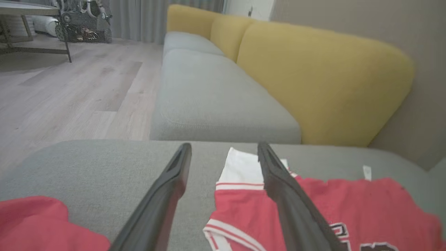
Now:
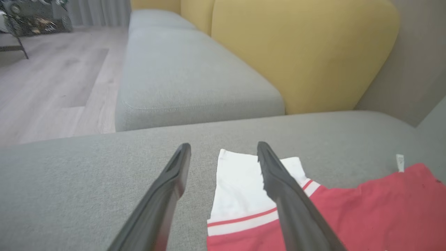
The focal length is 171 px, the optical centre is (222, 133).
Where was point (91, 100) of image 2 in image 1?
[123, 107]
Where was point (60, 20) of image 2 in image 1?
[102, 31]
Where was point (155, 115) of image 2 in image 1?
[188, 130]
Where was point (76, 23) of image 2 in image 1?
[115, 36]
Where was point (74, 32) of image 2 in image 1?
[112, 43]
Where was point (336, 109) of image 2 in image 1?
[350, 145]
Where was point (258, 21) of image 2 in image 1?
[283, 57]
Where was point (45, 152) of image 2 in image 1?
[106, 149]
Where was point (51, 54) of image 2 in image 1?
[91, 61]
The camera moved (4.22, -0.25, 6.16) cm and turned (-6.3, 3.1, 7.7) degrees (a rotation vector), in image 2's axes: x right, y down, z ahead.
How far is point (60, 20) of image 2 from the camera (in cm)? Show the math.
Match in image 1: (102, 31)
Lens distortion: too large to triangulate
Estimated depth ≈ 207.8 cm
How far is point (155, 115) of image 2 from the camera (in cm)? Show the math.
Match in image 1: (188, 130)
Lens distortion: small
Corrected for the turn = (188, 130) rotated by (6.3, -3.1, -7.7) degrees = (177, 116)
Shift in x = 177 - 155 = 22 px
Pixels from centre = 177 - 222 = -45 px
Depth = (focal length * move right - pixels from centre * move ahead) / shift = (171 * 4.22 - (-45) * 6.16) / 22 = (721.62 - (-277.2)) / 22 = 998.82 / 22 = 45.4 cm
